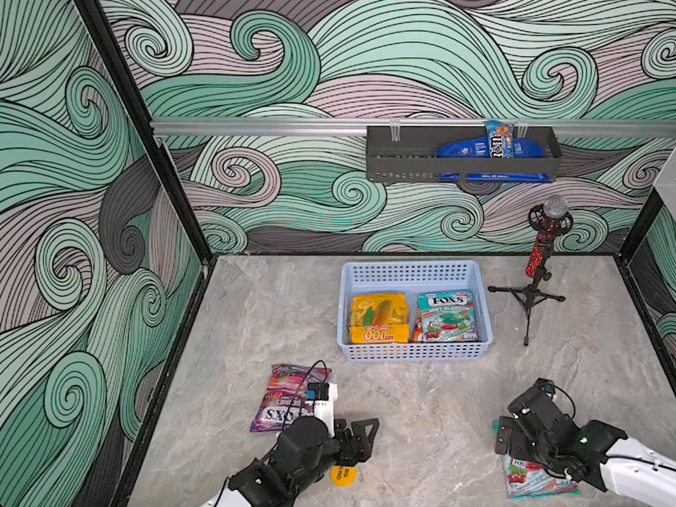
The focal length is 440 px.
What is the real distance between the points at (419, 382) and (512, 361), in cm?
21.9
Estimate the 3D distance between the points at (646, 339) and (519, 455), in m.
0.514
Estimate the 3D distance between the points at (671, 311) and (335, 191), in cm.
88.5
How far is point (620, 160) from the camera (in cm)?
106.1
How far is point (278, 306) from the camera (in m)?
1.126
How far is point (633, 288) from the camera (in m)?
1.232
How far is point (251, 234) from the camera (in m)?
1.223
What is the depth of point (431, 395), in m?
0.967
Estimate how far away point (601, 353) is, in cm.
103.1
